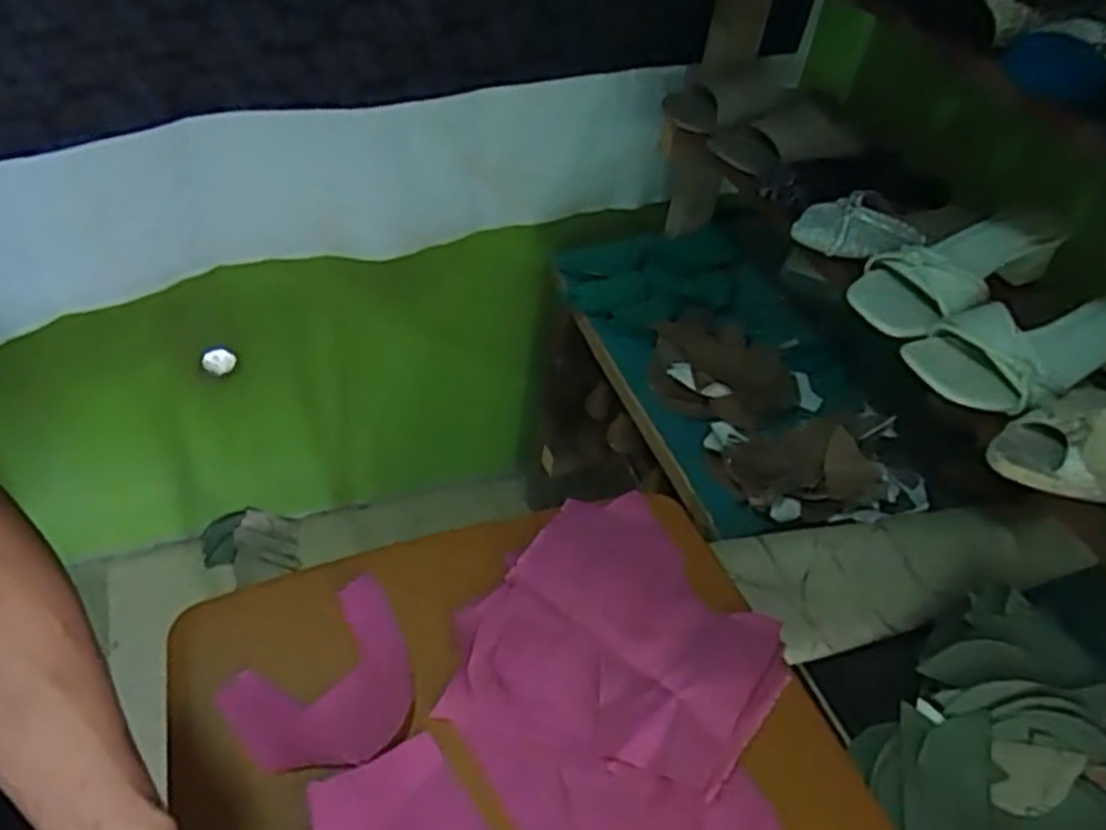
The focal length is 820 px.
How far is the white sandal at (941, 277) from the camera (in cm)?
75.6
